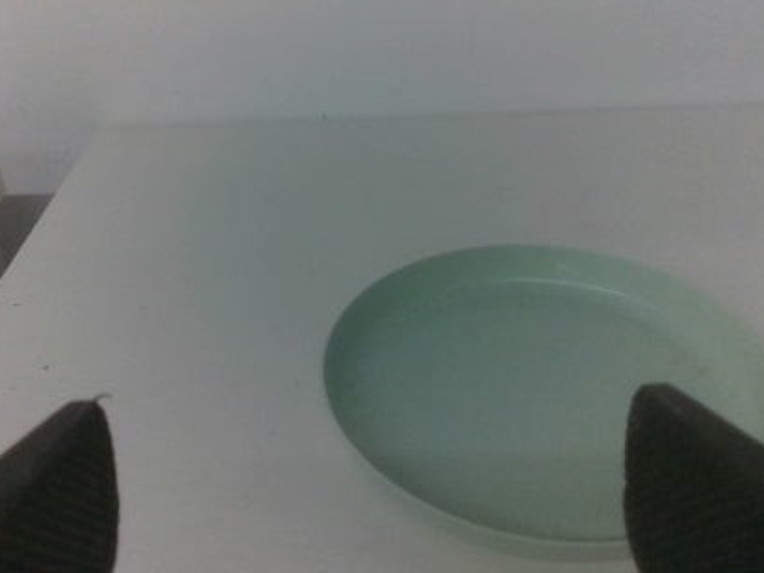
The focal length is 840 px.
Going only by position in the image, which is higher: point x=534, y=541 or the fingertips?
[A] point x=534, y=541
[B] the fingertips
[B] the fingertips

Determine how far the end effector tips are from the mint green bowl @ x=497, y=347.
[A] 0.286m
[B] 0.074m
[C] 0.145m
[A] 0.286m

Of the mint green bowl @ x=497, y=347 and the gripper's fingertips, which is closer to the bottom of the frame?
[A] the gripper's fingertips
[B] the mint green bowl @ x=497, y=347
[A] the gripper's fingertips

